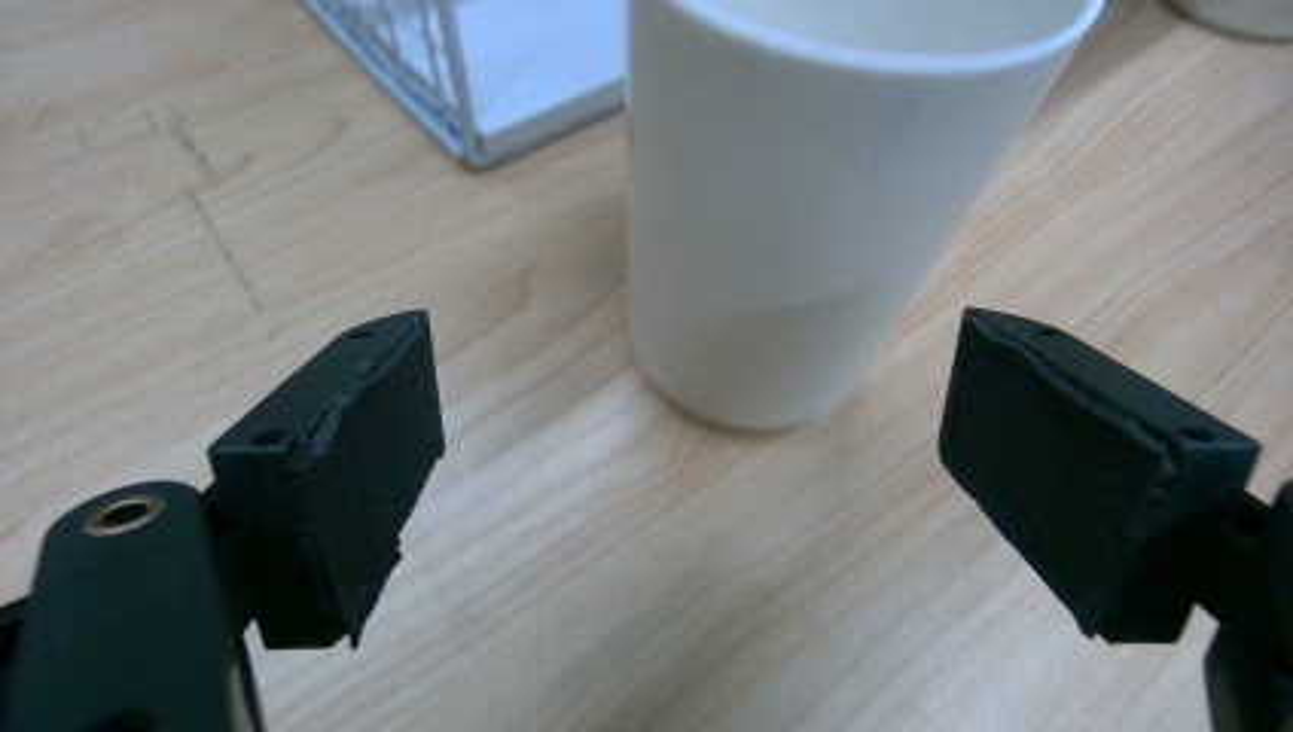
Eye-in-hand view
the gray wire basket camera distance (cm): 23.5
